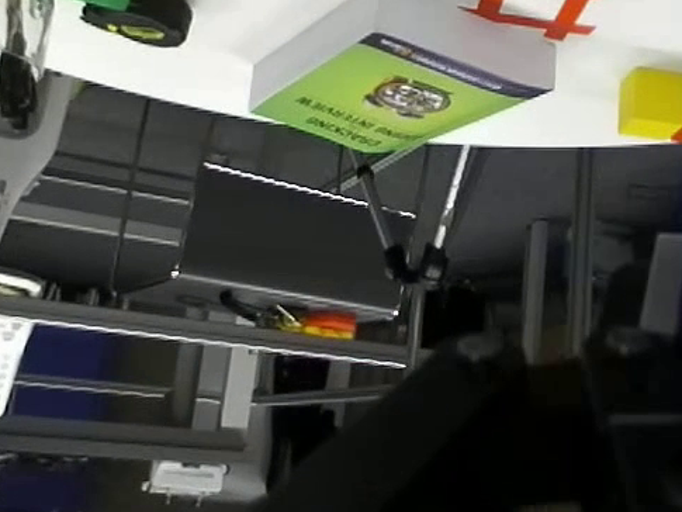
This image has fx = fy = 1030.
I'm wondering how far the point at <400, 37> is from the point at <362, 443>.
a. 0.25 meters
b. 0.69 meters
c. 0.41 meters
d. 1.16 meters
b

Out of the point at <400, 37> and the point at <92, 498>, which one is the farther away?
a. the point at <92, 498>
b. the point at <400, 37>
a

So how much further back is the point at <65, 235> than the point at <362, 443>, then?
a. 3.71 meters
b. 6.98 meters
a

how far away is the point at <10, 376> from the point at <127, 47>
a. 1.65 meters
b. 1.02 meters
c. 0.63 meters
a

Measure the point at <352, 244> to the point at <92, 498>, straight line.
a. 10.46 meters
b. 3.07 meters
c. 5.66 meters
d. 19.31 meters
b

Where along the depth axis is the point at <127, 47>, counting from the camera?
a. 0.48 meters
b. 0.99 meters
b

